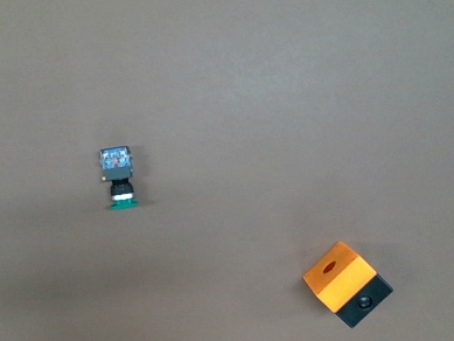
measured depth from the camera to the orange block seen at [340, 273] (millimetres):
548
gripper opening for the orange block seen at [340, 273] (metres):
0.070
